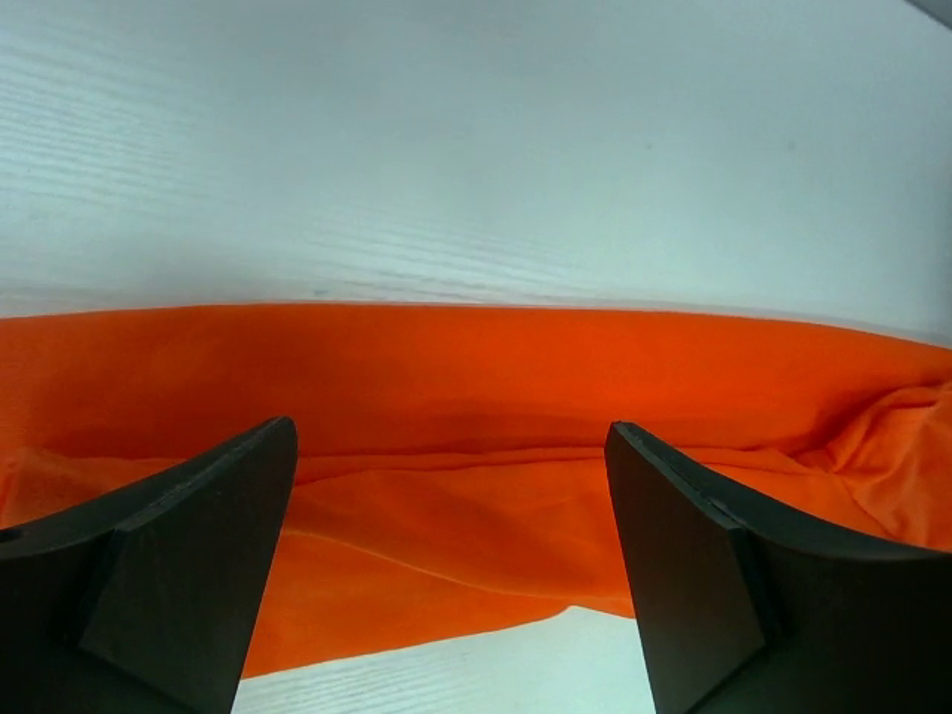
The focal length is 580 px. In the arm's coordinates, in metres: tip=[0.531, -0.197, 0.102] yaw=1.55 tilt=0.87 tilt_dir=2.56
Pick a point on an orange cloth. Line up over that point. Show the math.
Orange cloth: at (451, 513)
Going straight down, the gripper lands at: (361, 389)
Error right in the image ~ 0.031 m
Error up in the image ~ -0.049 m
Image right, in the arm's axes = (cos(yaw), sin(yaw)) = (cos(1.55), sin(1.55)) = (0.021, 1.000)
Image up, in the arm's axes = (-sin(yaw), cos(yaw)) = (-1.000, 0.021)
Move = error right * image right + error up * image up = 0.031 * (0.021, 1.000) + (-0.049) * (-1.000, 0.021) = (0.050, 0.030) m
Target = tip + move = (0.531, -0.197) + (0.050, 0.030) = (0.581, -0.167) m
Distance to move = sqrt(0.050**2 + 0.030**2) = 0.058 m
Lined up to begin with (within 0.02 m)? 0.058 >= 0.02, so no
